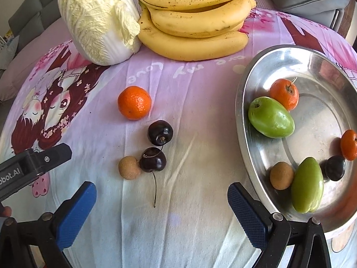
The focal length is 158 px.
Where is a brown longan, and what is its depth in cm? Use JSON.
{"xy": [129, 168], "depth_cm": 15.3}
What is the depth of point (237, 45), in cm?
17.8
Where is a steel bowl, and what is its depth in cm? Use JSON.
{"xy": [243, 119], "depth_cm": 12.6}
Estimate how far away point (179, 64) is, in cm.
20.6
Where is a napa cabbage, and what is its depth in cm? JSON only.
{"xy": [98, 16], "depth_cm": 13.8}
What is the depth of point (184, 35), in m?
0.177
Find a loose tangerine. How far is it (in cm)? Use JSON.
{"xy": [134, 102], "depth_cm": 16.6}
